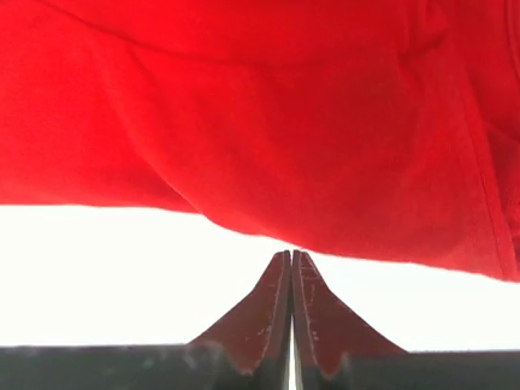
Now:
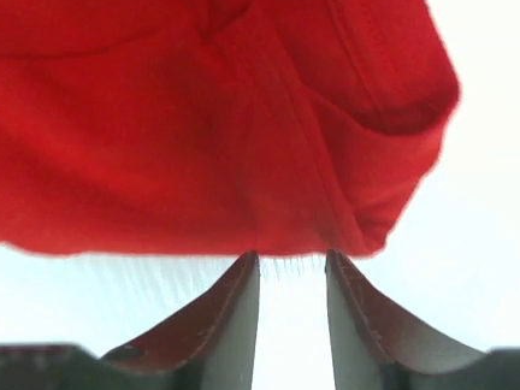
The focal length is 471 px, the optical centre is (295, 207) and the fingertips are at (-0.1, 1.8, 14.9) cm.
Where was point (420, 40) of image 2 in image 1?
out of view
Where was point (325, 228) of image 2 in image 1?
[483, 250]
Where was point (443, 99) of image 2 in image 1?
out of view
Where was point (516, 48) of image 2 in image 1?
out of view
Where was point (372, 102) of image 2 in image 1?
out of view
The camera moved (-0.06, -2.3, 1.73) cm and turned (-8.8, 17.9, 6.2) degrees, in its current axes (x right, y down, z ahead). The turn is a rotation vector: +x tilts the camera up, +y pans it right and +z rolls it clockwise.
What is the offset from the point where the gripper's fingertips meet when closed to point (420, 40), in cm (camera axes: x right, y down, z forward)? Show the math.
Same point in image 1: out of view, so can't triangulate
Depth ≈ 13.9 cm
Right of the camera = (x - centre x) · depth / focal length = (420 - 295) · 13.9 / 471 = 3.7 cm
Down from the camera = (y - centre y) · depth / focal length = (40 - 207) · 13.9 / 471 = -4.9 cm
Offset = (right, down, depth) - fingertips = (3.7, -4.9, 13.9) - (-0.1, 1.8, 14.9) = (3.8, -6.7, -1.0) cm
If I closed now, would that point be between the fingertips? no
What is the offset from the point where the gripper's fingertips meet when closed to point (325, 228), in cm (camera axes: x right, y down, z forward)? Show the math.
Same point in image 1: (483, 250)
Lens distortion: small
Corrected for the turn = (483, 250) rotated by (8.8, -17.9, -6.2) degrees = (326, 165)
Disparity in y = 165 - 228 = -63 px
Pixels from centre = 165 - 207 = -42 px
Depth = (focal length · move down - pixels from centre · move ahead) / disparity = (471 · (-2.3) - (-42) · 1.73) / (-63) = (-1083.3 - (-72.66)) / (-63) = -1010.64 / (-63) = 16.0 cm
Right of the camera = (x - centre x) · depth / focal length = (325 - 295) · 16.0 / 471 = 1.0 cm
Down from the camera = (y - centre y) · depth / focal length = (228 - 207) · 16.0 / 471 = 0.7 cm
Offset = (right, down, depth) - fingertips = (1.0, 0.7, 16.0) - (-0.1, 1.8, 14.9) = (1.1, -1.1, 1.1) cm
If I closed now, would that point be between the fingertips? maybe
